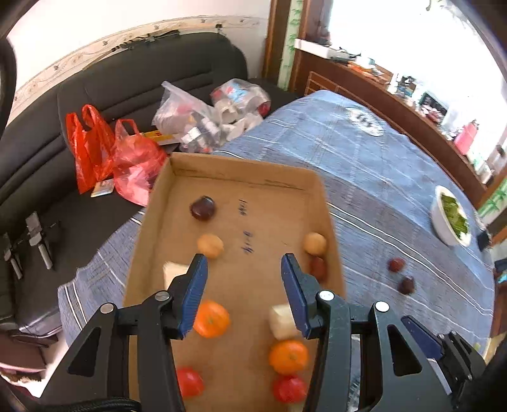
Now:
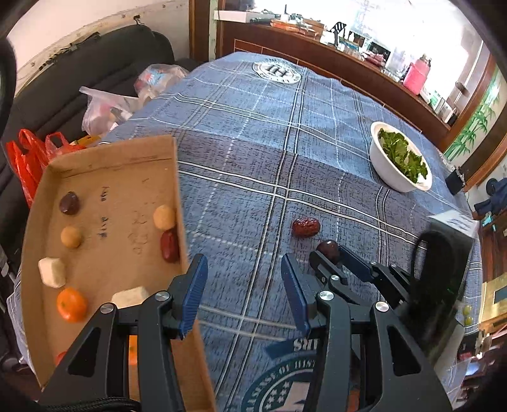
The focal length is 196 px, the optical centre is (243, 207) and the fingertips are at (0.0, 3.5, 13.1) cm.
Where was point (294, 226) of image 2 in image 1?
[389, 263]
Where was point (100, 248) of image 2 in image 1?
[247, 263]
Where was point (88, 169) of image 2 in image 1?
[218, 176]
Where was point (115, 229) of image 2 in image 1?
[261, 246]
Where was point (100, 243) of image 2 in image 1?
[245, 257]
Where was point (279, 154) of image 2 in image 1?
[380, 205]
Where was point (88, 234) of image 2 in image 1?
[229, 246]
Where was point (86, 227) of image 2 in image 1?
[225, 238]
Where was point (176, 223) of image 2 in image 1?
[327, 251]
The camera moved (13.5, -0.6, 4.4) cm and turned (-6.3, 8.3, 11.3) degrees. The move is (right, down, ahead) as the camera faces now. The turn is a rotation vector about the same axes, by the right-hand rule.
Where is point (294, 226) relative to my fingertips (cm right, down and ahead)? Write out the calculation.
Match in image 1: (389, 263)
Lens distortion: too large to triangulate
Estimated depth ≈ 20.3 cm
Right of the camera = (x − centre x) × depth ÷ focal length = (294 − 243) × 20.3 ÷ 196 = 5.3 cm
Down from the camera = (y − centre y) × depth ÷ focal length = (226 − 207) × 20.3 ÷ 196 = 2.0 cm
From the fingertips = (right, down, depth) − fingertips = (5.3, 2.0, 20.3) − (0.0, 3.5, 13.1) = (5.3, -1.5, 7.2) cm
Between the fingers? no
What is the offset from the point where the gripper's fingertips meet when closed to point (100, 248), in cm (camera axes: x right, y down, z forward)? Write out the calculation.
Match in image 1: (247, 263)
Lens distortion: too large to triangulate
Estimated depth ≈ 16.6 cm
Right of the camera ≈ -15.4 cm
Down from the camera ≈ 4.4 cm
From the fingertips = (right, down, depth) − fingertips = (-15.4, 4.4, 16.6) − (0.0, 3.5, 13.1) = (-15.4, 0.9, 3.5) cm
Between the fingers? no
